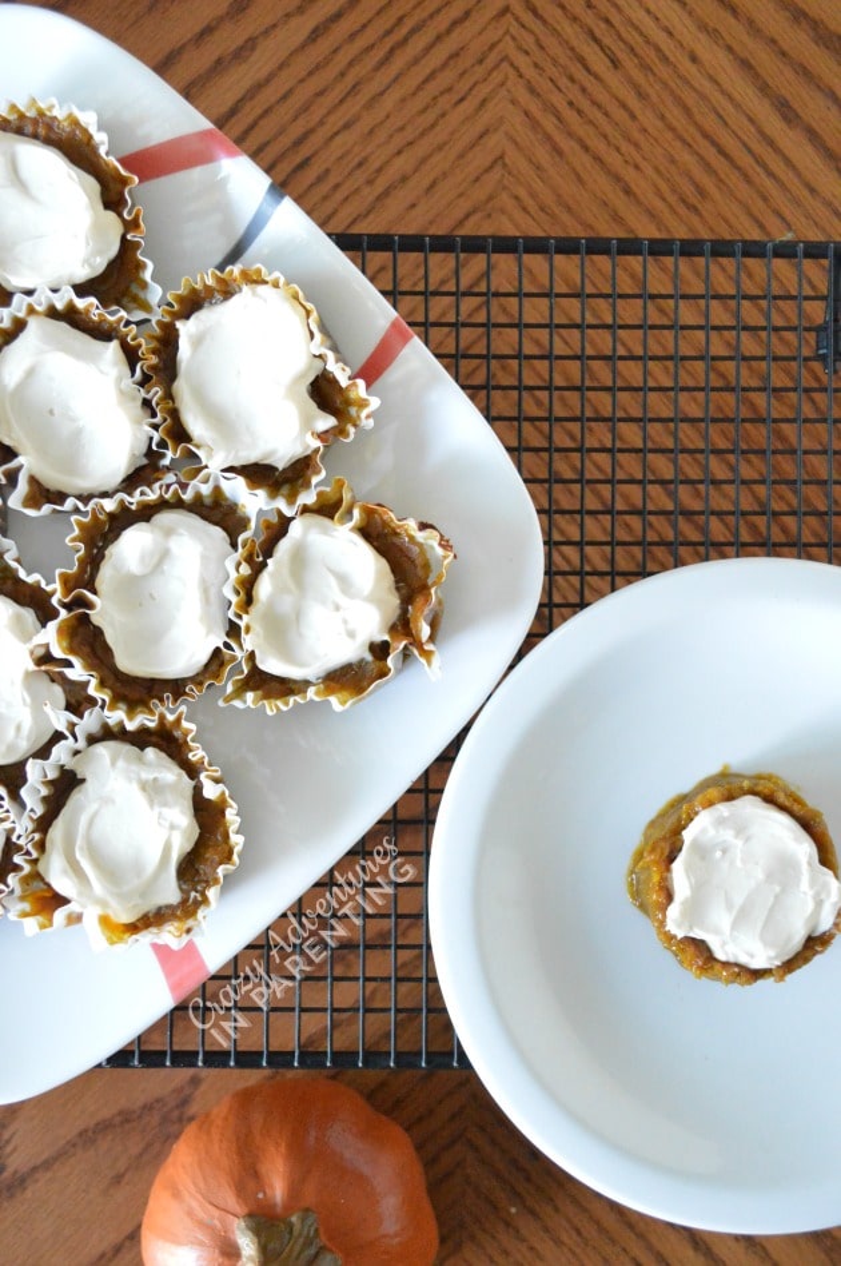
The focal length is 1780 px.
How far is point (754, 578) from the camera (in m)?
0.50
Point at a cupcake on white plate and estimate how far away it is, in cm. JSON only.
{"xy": [251, 382], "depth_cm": 50.7}
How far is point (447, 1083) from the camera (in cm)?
62.0
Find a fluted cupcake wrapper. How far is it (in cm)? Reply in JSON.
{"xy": [322, 389], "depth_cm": 51.5}
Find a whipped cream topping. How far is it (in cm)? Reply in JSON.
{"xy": [248, 379], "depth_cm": 50.7}
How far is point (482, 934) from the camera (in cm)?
50.1
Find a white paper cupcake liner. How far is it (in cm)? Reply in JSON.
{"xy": [86, 600], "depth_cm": 51.1}
